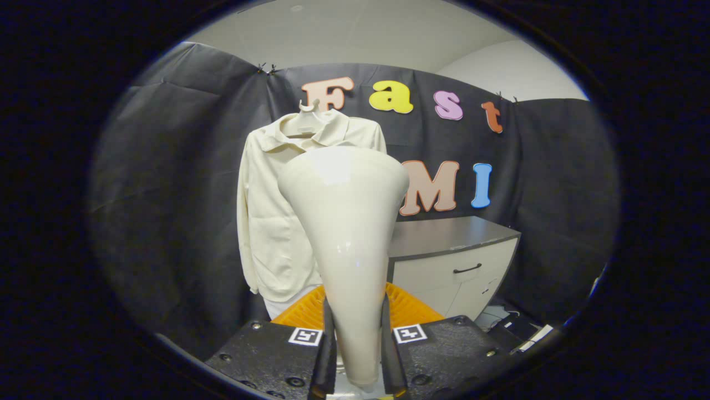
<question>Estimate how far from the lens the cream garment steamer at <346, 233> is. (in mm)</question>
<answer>The camera is 107 millimetres from the cream garment steamer at <346, 233>.</answer>
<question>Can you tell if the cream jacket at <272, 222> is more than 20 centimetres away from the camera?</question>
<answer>Yes.</answer>
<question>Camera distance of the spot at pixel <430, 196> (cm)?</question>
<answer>Close to 84.0 centimetres.</answer>
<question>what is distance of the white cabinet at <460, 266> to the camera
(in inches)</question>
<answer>It's about 17.2 inches away.</answer>
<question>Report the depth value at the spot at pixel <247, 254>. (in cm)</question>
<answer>It's roughly 42.4 centimetres from the lens.</answer>
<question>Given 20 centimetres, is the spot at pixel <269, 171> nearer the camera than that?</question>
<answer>No.</answer>
